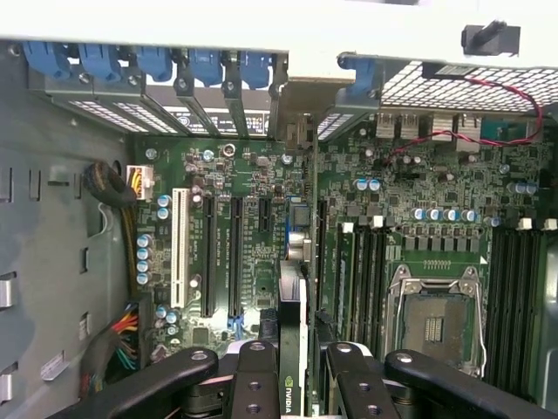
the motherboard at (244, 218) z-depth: 0.253 meters
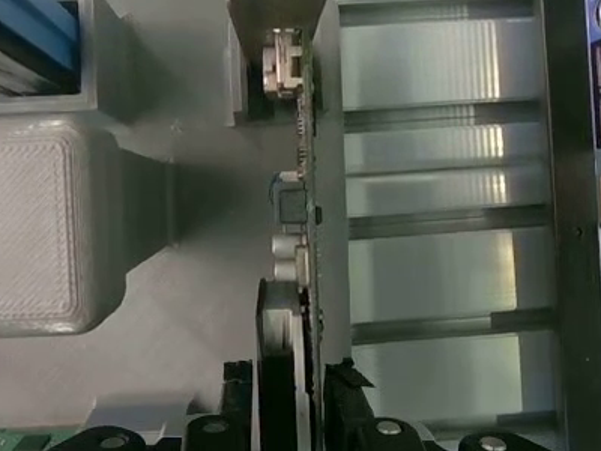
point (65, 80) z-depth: 0.162 meters
